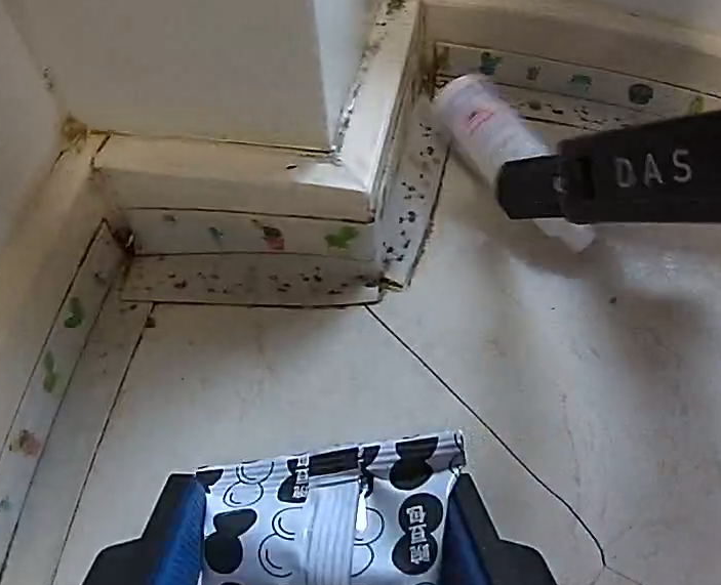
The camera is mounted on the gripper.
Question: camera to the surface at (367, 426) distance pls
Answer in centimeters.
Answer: 17.8 cm.

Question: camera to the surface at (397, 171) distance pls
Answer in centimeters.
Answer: 21.0 cm.

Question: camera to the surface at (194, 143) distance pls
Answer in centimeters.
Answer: 18.7 cm.

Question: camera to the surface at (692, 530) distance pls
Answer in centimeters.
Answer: 15.5 cm.

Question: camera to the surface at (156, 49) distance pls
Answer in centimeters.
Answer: 15.8 cm.

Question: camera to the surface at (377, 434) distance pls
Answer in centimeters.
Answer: 17.7 cm.

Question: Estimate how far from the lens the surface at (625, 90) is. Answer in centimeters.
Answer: 23.7 cm.

